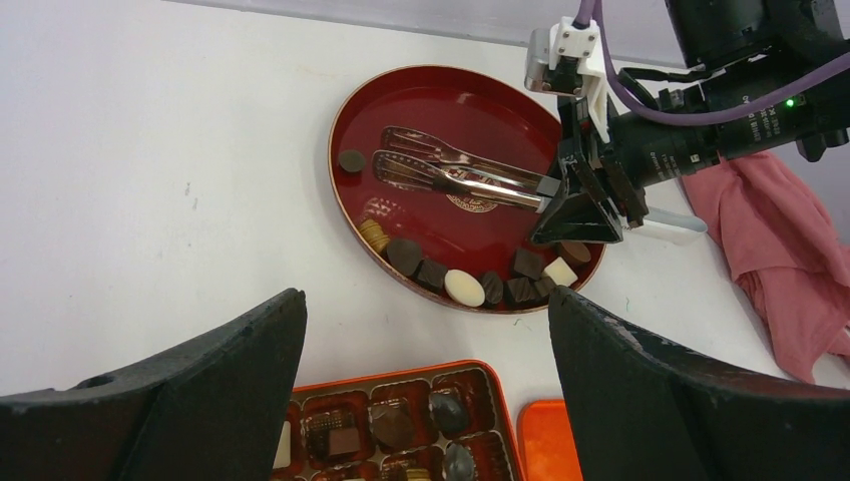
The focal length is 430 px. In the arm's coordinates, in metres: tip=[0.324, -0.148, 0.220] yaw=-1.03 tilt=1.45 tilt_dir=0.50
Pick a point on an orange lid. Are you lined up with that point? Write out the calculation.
Orange lid: pixel (547, 445)
Spot straight below the gripper: (355, 397)
Offset right in the image ≈ 0.165 m
Offset up in the image ≈ -0.020 m
Image right, in the arm's axes = (cos(yaw), sin(yaw)) = (cos(-1.03), sin(-1.03)) = (0.515, -0.857)
Image up, in the arm's axes = (-sin(yaw), cos(yaw)) = (0.857, 0.515)
Move = offset right × image right + offset up × image up = 0.165 × (0.515, -0.857) + (-0.020) × (0.857, 0.515) = (0.068, -0.152) m
New position = tip + move = (0.324, -0.148) + (0.068, -0.152) = (0.392, -0.300) m
Distance to move = √(0.068² + (-0.152)²) = 0.167 m
Lined up (within 0.02 m)? 0.167 ≥ 0.02, so no
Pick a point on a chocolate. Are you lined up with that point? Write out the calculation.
Chocolate: pixel (402, 250)
Spot straight below the gripper: (355, 397)
Offset right in the image ≈ 0.033 m
Offset up in the image ≈ 0.127 m
Image right, in the arm's axes = (cos(yaw), sin(yaw)) = (cos(-1.03), sin(-1.03)) = (0.515, -0.857)
Image up, in the arm's axes = (-sin(yaw), cos(yaw)) = (0.857, 0.515)
Move = offset right × image right + offset up × image up = 0.033 × (0.515, -0.857) + 0.127 × (0.857, 0.515) = (0.126, 0.037) m
New position = tip + move = (0.324, -0.148) + (0.126, 0.037) = (0.450, -0.111) m
Distance to move = √(0.126² + 0.037²) = 0.131 m
Lined up (within 0.02 m)? 0.131 ≥ 0.02, so no
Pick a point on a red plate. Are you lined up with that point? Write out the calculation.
Red plate: pixel (441, 100)
Spot straight below the gripper: (355, 397)
Offset right in the image ≈ 0.074 m
Offset up in the image ≈ 0.338 m
Image right, in the arm's axes = (cos(yaw), sin(yaw)) = (cos(-1.03), sin(-1.03)) = (0.515, -0.857)
Image up, in the arm's axes = (-sin(yaw), cos(yaw)) = (0.857, 0.515)
Move = offset right × image right + offset up × image up = 0.074 × (0.515, -0.857) + 0.338 × (0.857, 0.515) = (0.328, 0.111) m
New position = tip + move = (0.324, -0.148) + (0.328, 0.111) = (0.652, -0.037) m
Distance to move = √(0.328² + 0.111²) = 0.346 m
Lined up (within 0.02 m)? 0.346 ≥ 0.02, so no
